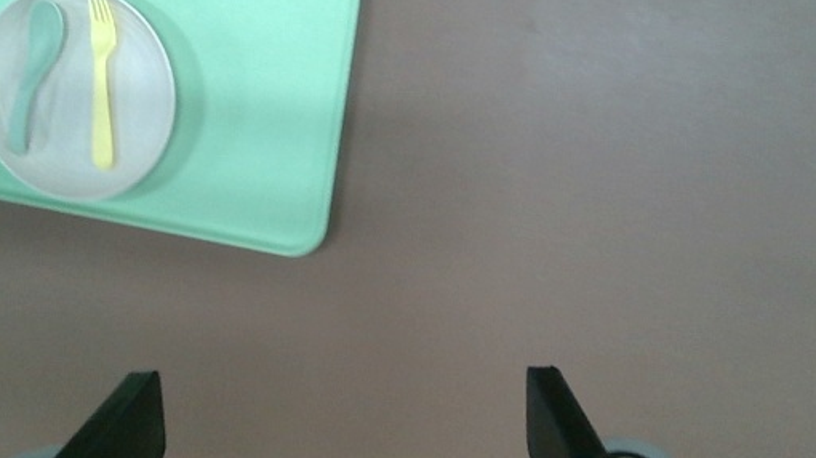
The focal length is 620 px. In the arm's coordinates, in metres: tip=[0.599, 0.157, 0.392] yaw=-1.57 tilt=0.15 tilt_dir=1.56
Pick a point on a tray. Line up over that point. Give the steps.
Tray: pixel (272, 87)
Going straight down, the gripper lands at: (437, 170)
Gap right in the image ≈ -0.147 m
Gap up in the image ≈ 0.074 m
Image right, in the arm's axes = (cos(yaw), sin(yaw)) = (cos(-1.57), sin(-1.57)) = (0.001, -1.000)
Image up, in the arm's axes = (-sin(yaw), cos(yaw)) = (1.000, 0.001)
Move = gap right * image right + gap up * image up = -0.147 * (0.001, -1.000) + 0.074 * (1.000, 0.001) = (0.074, 0.147) m
Target = tip + move = (0.599, 0.157) + (0.074, 0.147) = (0.673, 0.304) m
Distance to move = sqrt(0.074^2 + 0.147^2) = 0.165 m
Lined up before moving (within 0.02 m)? 0.165 >= 0.02, so no
